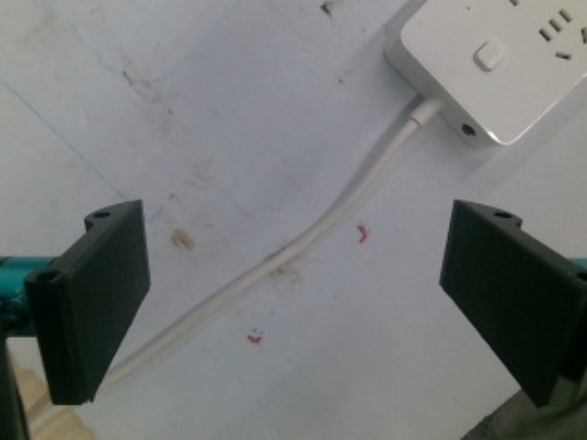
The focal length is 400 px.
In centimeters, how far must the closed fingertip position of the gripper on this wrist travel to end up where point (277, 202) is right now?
13.8

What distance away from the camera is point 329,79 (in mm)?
242

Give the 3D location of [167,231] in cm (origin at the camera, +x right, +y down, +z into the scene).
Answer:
(-8.1, 0.8, 24.9)

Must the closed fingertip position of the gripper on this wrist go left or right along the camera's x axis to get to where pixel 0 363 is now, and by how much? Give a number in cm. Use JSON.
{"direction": "left", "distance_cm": 4.1}

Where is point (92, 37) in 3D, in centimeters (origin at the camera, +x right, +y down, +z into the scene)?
(-12.3, -11.2, 23.4)

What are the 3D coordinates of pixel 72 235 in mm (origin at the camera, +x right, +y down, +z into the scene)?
(-144, 10, 248)

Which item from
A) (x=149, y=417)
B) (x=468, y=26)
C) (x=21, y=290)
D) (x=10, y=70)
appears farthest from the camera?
(x=149, y=417)

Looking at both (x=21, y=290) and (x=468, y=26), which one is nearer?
(x=21, y=290)

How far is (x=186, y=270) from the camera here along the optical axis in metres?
0.25

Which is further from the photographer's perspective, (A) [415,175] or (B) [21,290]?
(A) [415,175]

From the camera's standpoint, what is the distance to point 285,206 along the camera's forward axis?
0.819 ft

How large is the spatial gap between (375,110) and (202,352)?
0.621 ft

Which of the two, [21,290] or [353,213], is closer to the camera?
[21,290]

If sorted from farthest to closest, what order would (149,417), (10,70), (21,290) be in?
(149,417)
(10,70)
(21,290)

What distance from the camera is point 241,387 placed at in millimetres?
263

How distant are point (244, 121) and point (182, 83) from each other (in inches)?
1.77

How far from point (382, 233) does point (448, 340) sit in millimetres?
82

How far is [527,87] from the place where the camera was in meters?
0.22

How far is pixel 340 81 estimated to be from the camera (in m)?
0.24

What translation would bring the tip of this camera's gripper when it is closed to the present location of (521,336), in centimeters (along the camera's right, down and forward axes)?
(4.6, 2.2, -2.8)

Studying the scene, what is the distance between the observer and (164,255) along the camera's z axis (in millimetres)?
251

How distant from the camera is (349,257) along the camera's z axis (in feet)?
0.84

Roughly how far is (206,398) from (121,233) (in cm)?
21.0

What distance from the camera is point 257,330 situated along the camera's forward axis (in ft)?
0.85

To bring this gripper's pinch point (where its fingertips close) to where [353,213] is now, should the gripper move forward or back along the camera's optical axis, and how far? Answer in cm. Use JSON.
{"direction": "forward", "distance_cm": 14.0}

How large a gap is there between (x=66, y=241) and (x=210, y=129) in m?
0.12
